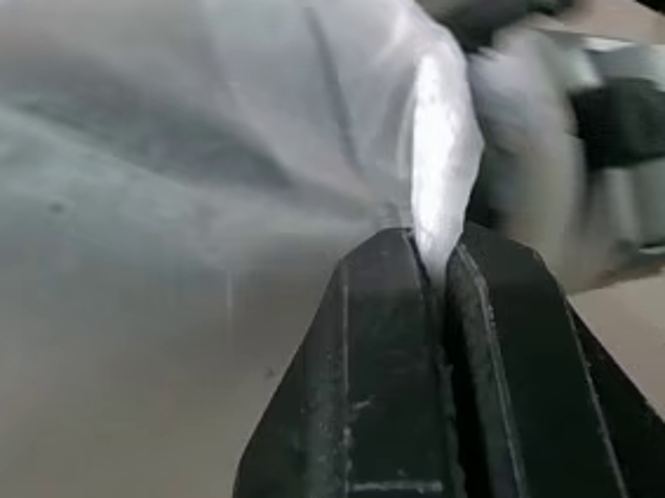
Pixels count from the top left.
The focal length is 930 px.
In this image, the depth of point (536, 290) is roughly 76 millimeters.
Looking through the camera, point (358, 45) is about 115 millimeters away.
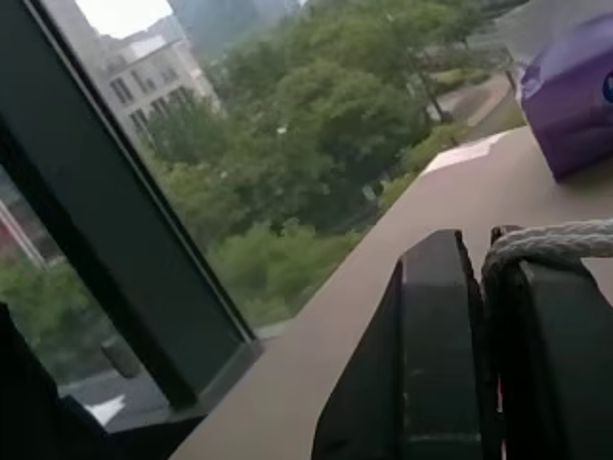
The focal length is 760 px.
In this image, the depth of point (111, 285) is roughly 1231 millimeters.
Looking through the camera, point (543, 296) is about 73 millimeters away.
